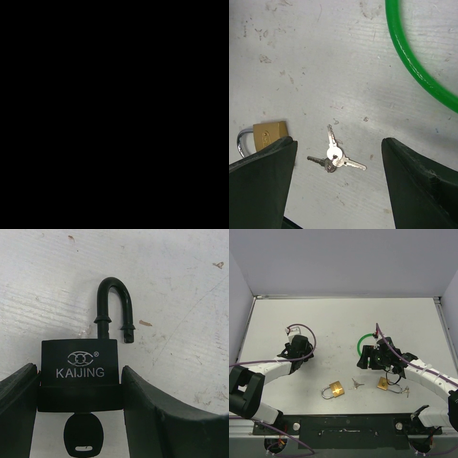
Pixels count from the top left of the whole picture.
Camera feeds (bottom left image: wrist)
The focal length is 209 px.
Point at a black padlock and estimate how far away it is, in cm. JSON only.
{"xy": [79, 367], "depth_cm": 13.5}
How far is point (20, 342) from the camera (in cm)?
17.2
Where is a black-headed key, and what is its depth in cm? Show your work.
Pixel: (83, 435)
Edges: (63, 435), (103, 435)
Apparent size = 103 - 63 = 40 px
True size: about 2.6 cm
Depth = focal length * true size / apparent size = 209 * 2.6 / 40 = 13.6 cm
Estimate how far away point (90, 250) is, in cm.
17.7
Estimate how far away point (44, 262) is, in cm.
17.2
